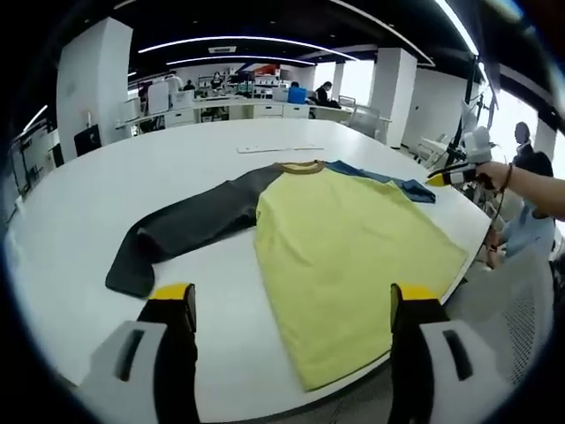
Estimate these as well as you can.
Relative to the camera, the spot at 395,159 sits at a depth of 665mm.
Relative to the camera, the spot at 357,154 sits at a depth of 628mm.
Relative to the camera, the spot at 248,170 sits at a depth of 436mm.
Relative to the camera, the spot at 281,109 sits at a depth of 2251mm.
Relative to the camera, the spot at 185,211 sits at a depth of 280mm.
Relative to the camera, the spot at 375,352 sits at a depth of 136mm.
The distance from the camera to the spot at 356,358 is 132mm.
